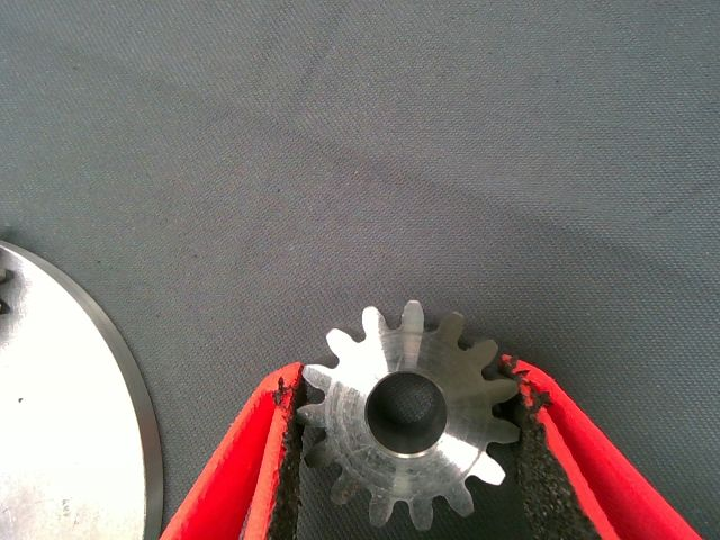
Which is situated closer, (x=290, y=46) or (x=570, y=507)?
(x=570, y=507)

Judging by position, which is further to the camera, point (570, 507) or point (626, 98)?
point (626, 98)

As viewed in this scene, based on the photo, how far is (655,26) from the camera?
0.109 metres

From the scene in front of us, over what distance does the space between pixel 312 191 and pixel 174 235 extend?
0.126 feet

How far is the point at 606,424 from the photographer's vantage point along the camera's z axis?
0.103m

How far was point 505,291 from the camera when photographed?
107mm

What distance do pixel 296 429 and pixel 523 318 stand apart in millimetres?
60

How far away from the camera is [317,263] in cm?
11.0

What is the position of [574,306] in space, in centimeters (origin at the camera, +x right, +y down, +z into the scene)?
(5.1, 1.0, 10.5)

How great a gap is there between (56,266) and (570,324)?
134 mm

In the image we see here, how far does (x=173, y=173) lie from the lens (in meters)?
0.116

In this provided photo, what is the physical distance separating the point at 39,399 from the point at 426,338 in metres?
0.098

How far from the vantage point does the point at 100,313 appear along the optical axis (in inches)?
4.42

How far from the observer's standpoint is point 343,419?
8.0cm

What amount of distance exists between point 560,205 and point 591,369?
41 mm

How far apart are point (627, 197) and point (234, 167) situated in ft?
0.330

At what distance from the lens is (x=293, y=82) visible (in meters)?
0.114

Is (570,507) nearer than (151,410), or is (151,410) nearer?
(570,507)

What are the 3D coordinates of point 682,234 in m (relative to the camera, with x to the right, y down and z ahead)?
(0.077, -0.007, 0.105)

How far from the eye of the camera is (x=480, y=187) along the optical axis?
4.28 inches

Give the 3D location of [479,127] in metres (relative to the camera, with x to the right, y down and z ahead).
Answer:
(0.029, -0.035, 0.110)
